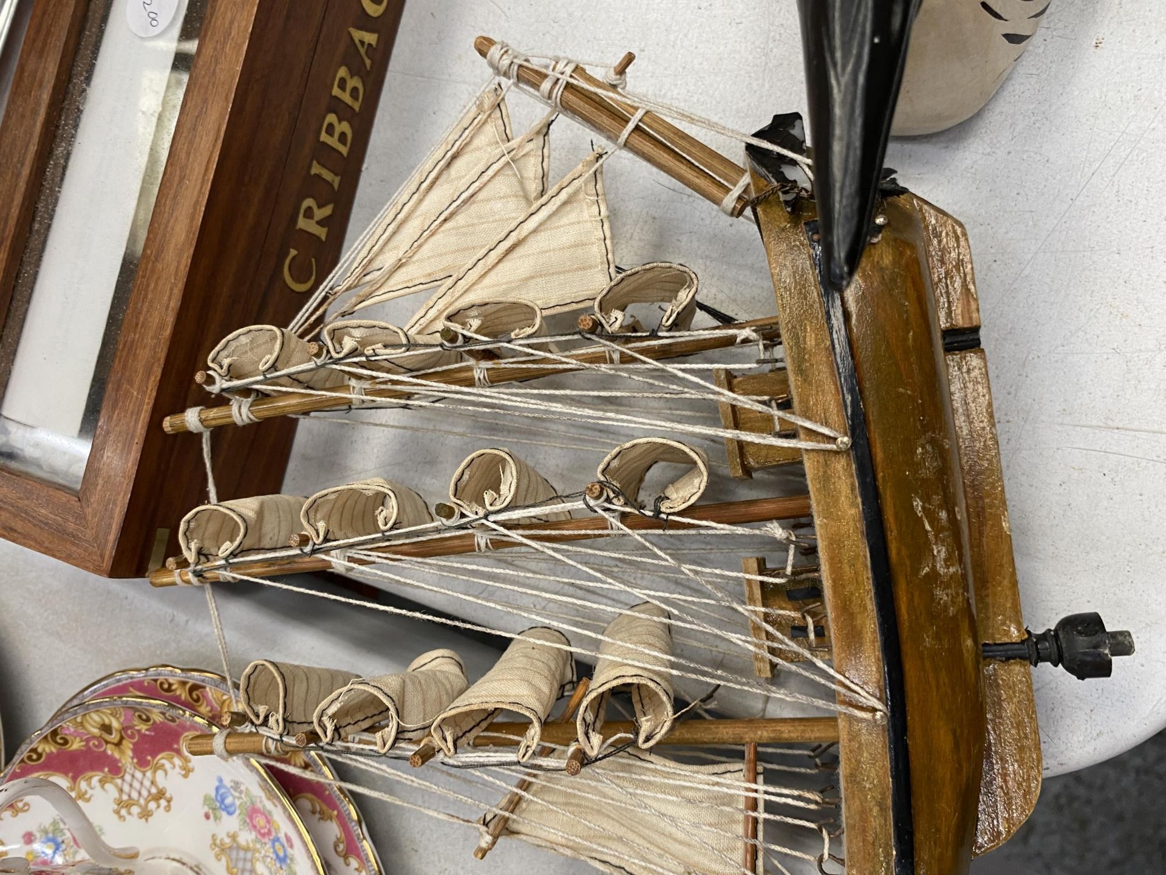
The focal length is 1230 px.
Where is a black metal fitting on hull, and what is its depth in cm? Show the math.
Position in the image: (1069, 646)
Edges: (983, 649), (1132, 644)
Size in the image = sqrt((1132 - 983)**2 + (649 - 644)**2) = 149 px
Actual size ~ 4.4 cm
Distance from the camera = focal length * actual size / size in the image = 1230 * 4.4 / 149 = 36.3 cm
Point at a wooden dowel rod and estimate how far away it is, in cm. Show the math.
Position in the image: (541, 527)
Edges: (149, 579), (807, 504)
Size in the image = sqrt((807 - 149)**2 + (579 - 504)**2) = 662 px
Actual size ~ 22.5 cm
Distance from the camera = focal length * actual size / size in the image = 1230 * 22.5 / 662 = 41.8 cm
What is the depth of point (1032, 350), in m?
0.466
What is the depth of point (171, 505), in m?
0.546
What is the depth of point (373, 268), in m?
0.516
